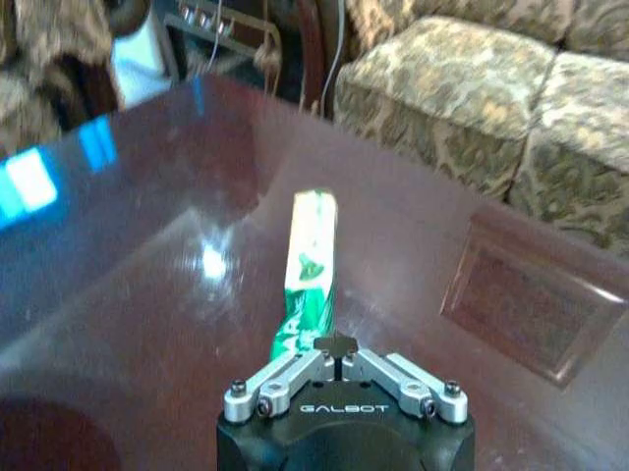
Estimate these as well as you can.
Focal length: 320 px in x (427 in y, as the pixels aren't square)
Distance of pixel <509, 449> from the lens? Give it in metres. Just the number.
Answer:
0.265
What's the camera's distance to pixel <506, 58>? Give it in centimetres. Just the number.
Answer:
96.3
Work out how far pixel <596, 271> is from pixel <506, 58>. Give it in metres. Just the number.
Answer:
0.750
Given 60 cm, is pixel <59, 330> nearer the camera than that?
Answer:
yes
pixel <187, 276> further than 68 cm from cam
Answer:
no
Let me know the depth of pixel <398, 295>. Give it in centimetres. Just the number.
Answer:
35.9
